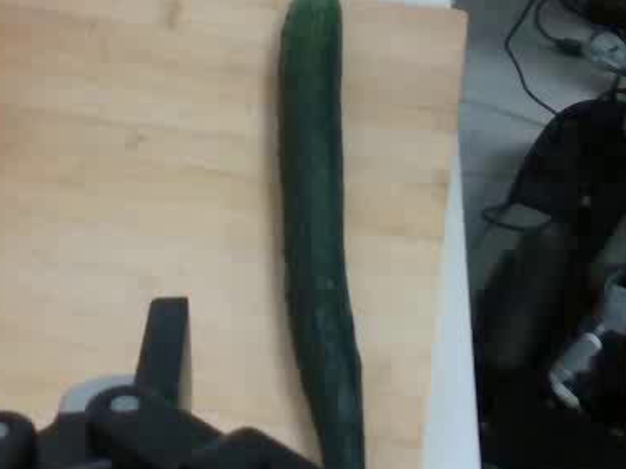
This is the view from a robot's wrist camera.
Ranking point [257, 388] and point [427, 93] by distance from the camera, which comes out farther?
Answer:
Point [427, 93]
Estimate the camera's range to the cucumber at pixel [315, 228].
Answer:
About 21.9 inches
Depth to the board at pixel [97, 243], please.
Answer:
About 22.8 inches
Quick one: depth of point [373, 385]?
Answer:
About 21.8 inches
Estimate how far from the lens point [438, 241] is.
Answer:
About 23.4 inches
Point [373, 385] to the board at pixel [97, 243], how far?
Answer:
About 7.0 inches
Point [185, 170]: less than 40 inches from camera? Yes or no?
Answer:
Yes
